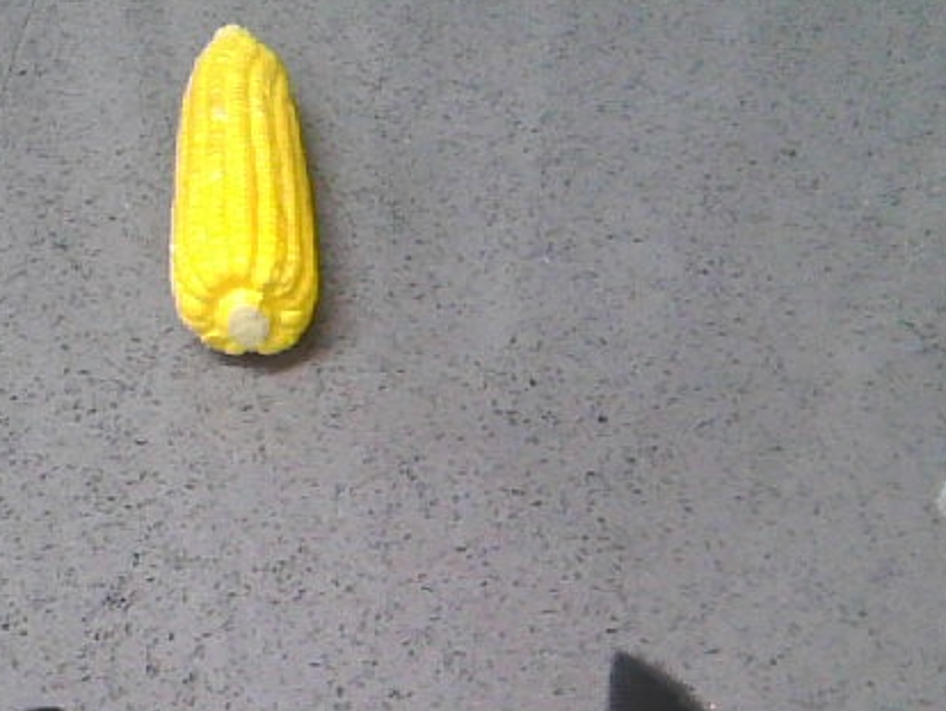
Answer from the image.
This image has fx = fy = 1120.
**Is the corn's width bigger than 3 centimeters? Write 1 for yes and 0 for no.**
1

**Quick one: depth of the corn?**
About 37.8 centimeters.

